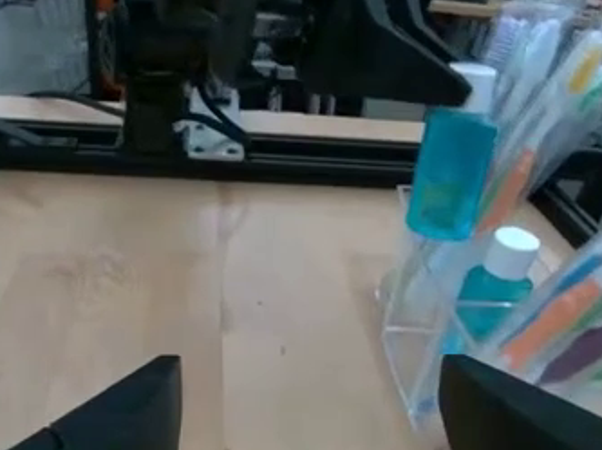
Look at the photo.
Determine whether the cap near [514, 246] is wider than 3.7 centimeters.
no
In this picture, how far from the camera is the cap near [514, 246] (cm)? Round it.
29 centimeters
